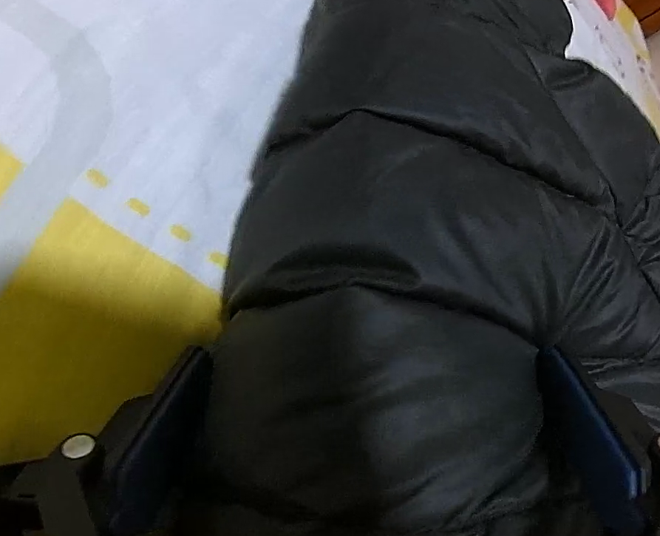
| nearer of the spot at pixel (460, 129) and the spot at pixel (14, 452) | The spot at pixel (14, 452) |
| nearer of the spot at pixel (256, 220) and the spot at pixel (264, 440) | The spot at pixel (264, 440) |
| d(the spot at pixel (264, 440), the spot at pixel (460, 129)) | 9.1 centimeters |
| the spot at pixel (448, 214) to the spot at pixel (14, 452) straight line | 12.1 centimeters |
